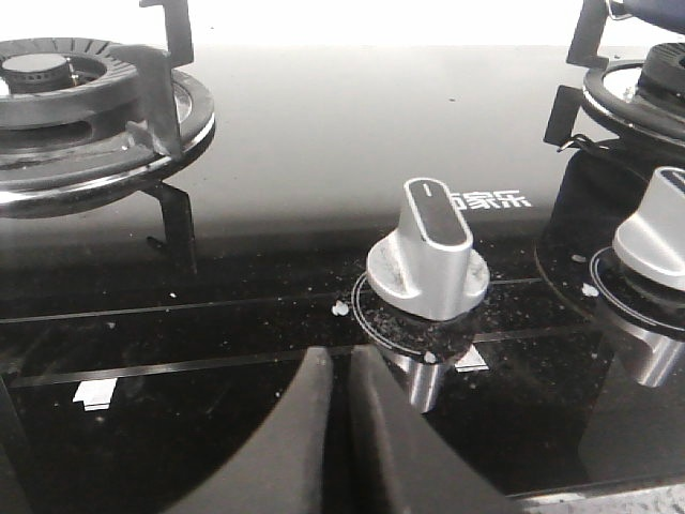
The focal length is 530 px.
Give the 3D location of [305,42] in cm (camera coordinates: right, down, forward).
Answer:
(-4.0, -20.5, 56.2)

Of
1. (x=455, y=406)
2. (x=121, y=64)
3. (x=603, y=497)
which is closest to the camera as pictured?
(x=603, y=497)

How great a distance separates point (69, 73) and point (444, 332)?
270 millimetres

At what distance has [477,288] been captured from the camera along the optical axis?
0.596 feet

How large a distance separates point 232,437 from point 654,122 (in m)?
0.31

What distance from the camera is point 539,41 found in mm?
605

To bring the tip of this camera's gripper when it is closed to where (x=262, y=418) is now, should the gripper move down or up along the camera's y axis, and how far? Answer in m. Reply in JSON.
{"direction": "down", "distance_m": 0.022}

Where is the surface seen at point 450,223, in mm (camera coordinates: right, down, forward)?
(35, -4, 173)

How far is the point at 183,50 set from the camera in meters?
0.38

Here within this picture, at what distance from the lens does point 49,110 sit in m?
0.28

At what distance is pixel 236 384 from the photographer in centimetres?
17.0

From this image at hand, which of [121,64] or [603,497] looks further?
[121,64]

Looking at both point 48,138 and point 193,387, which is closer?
point 193,387

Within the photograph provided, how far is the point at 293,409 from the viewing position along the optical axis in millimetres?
84

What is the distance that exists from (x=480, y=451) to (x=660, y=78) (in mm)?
306

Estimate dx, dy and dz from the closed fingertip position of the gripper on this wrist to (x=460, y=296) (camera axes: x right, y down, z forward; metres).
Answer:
(0.040, -0.013, 0.059)

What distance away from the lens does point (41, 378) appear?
171mm

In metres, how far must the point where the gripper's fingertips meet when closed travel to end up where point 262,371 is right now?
0.07

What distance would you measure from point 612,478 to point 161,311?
0.16 metres

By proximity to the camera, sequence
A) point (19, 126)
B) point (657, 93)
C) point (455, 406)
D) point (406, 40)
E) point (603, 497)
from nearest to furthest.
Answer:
point (603, 497) → point (455, 406) → point (19, 126) → point (657, 93) → point (406, 40)

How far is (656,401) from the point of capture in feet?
0.56

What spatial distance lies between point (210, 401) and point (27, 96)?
20.2 cm

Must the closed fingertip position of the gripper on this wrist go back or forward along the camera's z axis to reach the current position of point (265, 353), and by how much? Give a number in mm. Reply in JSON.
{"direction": "forward", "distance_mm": 66}

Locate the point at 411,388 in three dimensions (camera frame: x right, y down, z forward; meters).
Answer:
(0.022, 0.049, 0.171)

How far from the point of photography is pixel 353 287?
211mm

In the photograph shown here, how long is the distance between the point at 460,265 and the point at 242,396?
80 millimetres

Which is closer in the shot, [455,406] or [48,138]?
[455,406]
